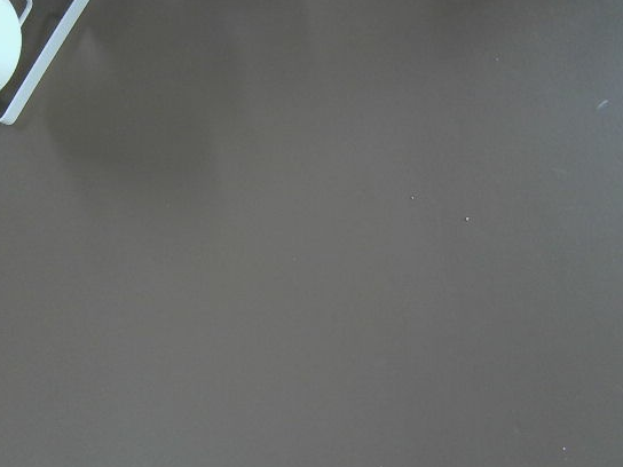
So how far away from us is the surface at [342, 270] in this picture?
38.5cm
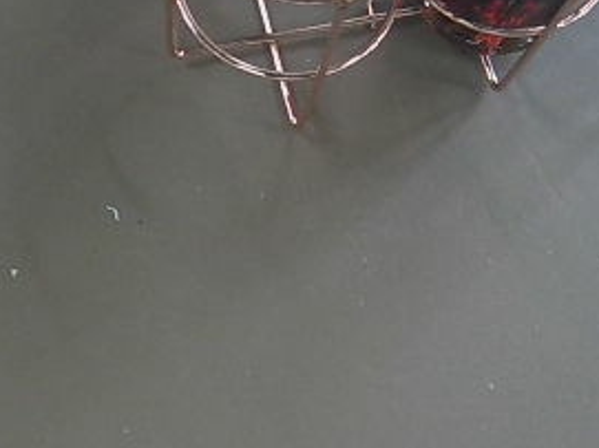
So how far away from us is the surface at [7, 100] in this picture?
42.1cm
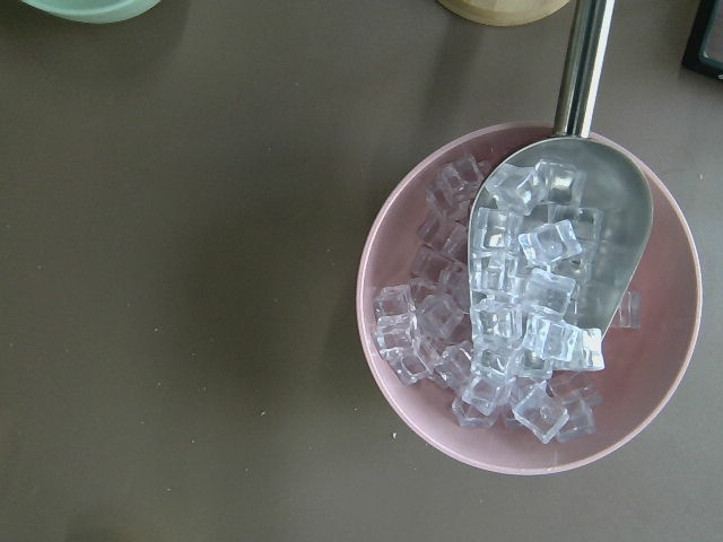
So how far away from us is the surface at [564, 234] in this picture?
28.7cm
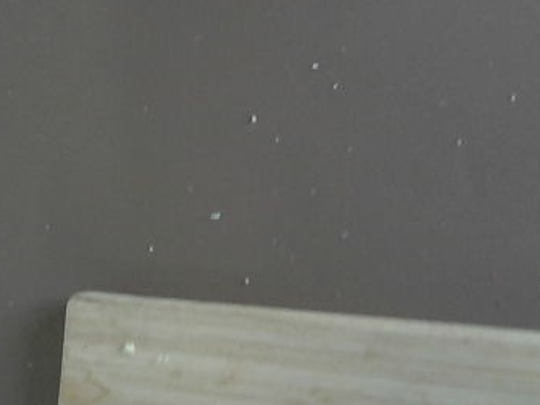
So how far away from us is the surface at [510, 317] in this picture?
25.8cm
